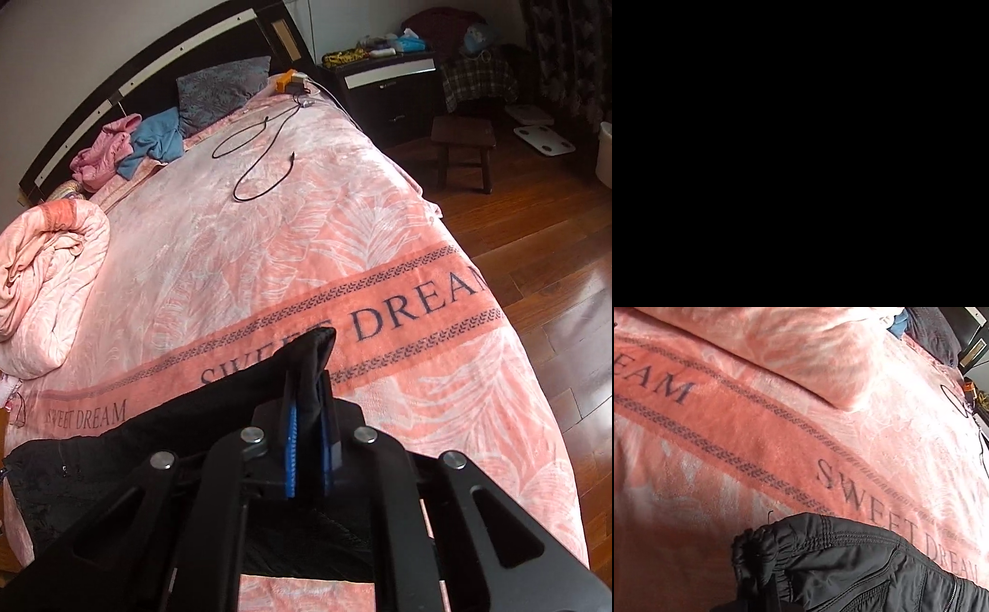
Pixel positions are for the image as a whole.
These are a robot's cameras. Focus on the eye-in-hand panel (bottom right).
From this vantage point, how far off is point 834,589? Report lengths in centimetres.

about 17.1cm

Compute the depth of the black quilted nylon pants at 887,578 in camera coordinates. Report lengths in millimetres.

about 195mm

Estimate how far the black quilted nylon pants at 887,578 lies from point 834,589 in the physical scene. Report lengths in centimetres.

about 5.4cm

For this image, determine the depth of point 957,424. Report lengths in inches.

about 32.8in

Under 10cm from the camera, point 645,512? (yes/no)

no

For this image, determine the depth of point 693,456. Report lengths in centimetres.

about 24.6cm

